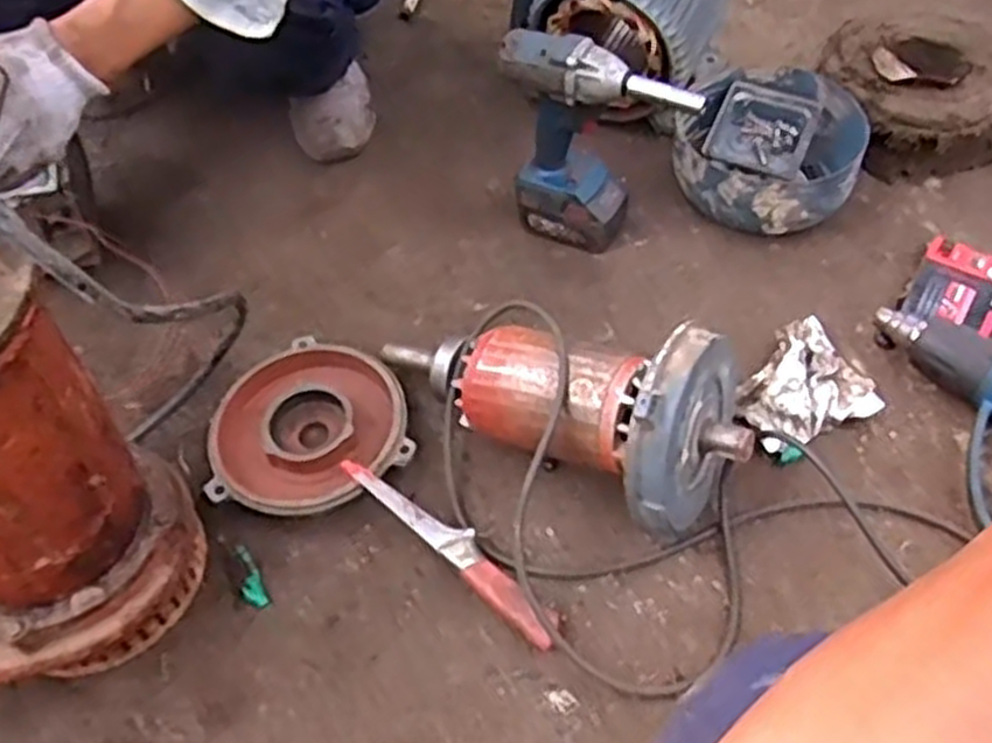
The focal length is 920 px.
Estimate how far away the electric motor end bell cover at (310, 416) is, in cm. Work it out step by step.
Edge pixels: (205, 445), (416, 445)
Physical size across the line of sight ≈ 20.4 cm
Size in the image = 416 − 205 = 211 px
Distance = focal length × physical size ÷ size in the image = 920 × 20.4 ÷ 211 = 88.9 cm
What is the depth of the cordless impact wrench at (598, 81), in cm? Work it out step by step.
Edge pixels: (522, 29), (690, 114)
Physical size across the line of sight ≈ 20.2 cm
Size in the image = √((690 − 522)² + (114 − 29)²) = 188 px
Distance = focal length × physical size ÷ size in the image = 920 × 20.2 ÷ 188 = 98.9 cm
